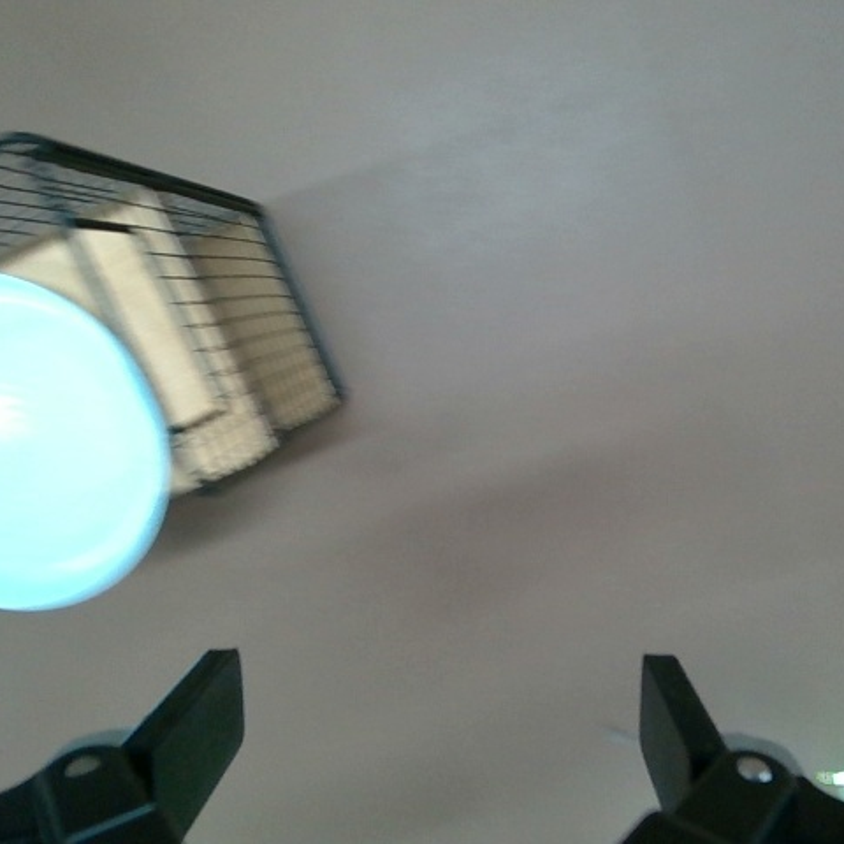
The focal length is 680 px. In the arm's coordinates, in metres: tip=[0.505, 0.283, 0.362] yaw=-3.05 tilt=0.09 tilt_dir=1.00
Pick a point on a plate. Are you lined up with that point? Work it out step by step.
Plate: pixel (32, 440)
Spot straight below the gripper: (500, 413)
Error right in the image: about -0.248 m
Error up in the image: about 0.016 m, ignoring height (the point only appears below the landing spot because of the viewpoint)
Image right, in the arm's axes = (cos(yaw), sin(yaw)) = (cos(-3.05), sin(-3.05)) = (-0.996, -0.091)
Image up, in the arm's axes = (-sin(yaw), cos(yaw)) = (0.091, -0.996)
Move = error right * image right + error up * image up = -0.248 * (-0.996, -0.091) + 0.016 * (0.091, -0.996) = (0.248, 0.007) m
Goal = tip + move = (0.505, 0.283) + (0.248, 0.007) = (0.753, 0.290) m
Distance to move = sqrt(0.248^2 + 0.007^2) = 0.248 m
Lined up (within 0.02 m)? 0.248 >= 0.02, so no
